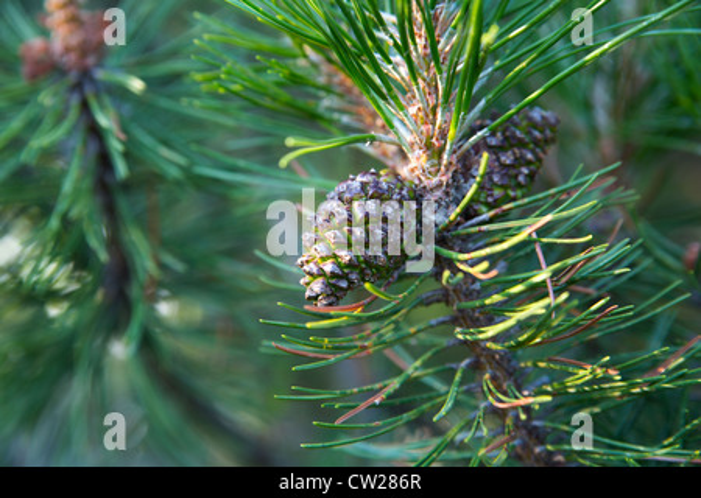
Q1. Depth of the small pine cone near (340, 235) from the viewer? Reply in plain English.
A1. Close to 23.9 centimeters.

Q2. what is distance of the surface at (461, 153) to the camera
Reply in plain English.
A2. Roughly 25.7 centimeters from the viewpoint.

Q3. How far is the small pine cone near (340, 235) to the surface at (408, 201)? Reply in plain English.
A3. I'd say 2.4 centimeters.

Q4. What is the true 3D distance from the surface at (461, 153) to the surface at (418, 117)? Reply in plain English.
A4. Somewhere around 1.6 centimeters.

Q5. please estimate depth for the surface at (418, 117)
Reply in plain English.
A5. Roughly 25.5 centimeters from the viewpoint.

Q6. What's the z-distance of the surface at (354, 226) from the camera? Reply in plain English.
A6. The surface at (354, 226) sits about 24.1 centimeters away.

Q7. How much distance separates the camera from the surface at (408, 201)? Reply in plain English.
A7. The camera is 25.0 centimeters from the surface at (408, 201).

